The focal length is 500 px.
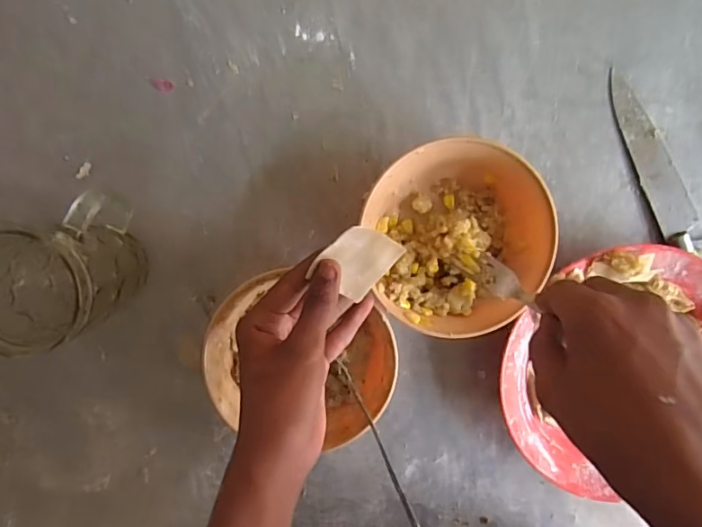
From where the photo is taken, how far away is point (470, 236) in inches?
15.29

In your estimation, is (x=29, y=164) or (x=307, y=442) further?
(x=29, y=164)

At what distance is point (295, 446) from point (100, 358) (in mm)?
219

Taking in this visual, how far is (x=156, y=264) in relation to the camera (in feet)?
1.356

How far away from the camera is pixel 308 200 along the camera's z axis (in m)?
0.409

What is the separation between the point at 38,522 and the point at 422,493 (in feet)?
1.124

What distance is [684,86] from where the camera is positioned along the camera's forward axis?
40.4 cm

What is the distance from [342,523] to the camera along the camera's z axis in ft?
1.505

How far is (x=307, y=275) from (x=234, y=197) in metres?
0.126

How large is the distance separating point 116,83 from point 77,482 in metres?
0.341

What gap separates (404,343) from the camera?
43.3 centimetres

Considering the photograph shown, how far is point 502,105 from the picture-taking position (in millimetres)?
403

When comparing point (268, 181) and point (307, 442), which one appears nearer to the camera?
point (307, 442)

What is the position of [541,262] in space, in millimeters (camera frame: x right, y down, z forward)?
(145, -1, 382)

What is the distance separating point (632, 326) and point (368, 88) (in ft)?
0.858

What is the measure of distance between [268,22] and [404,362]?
29.7 cm

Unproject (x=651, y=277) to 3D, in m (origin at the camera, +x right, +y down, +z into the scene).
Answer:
(0.238, 0.011, 0.400)

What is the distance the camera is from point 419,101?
1.306 ft

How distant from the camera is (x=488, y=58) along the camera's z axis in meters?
0.395

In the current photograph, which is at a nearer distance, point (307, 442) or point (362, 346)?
point (307, 442)

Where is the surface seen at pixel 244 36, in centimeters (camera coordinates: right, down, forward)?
(-8.3, -17.6, 39.0)
